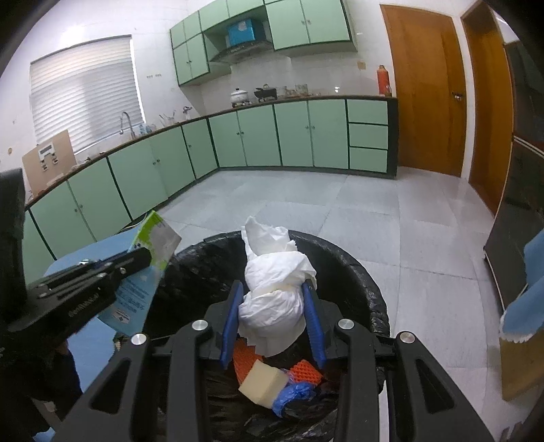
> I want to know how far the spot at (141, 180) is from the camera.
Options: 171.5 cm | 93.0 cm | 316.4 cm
171.5 cm
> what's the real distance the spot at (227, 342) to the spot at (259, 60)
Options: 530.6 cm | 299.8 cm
299.8 cm
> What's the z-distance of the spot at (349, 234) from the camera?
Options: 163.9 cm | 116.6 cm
116.6 cm
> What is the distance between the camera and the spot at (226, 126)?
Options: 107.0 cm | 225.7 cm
225.7 cm
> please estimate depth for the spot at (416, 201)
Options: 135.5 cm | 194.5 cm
135.5 cm
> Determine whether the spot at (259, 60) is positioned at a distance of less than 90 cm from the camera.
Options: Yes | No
No
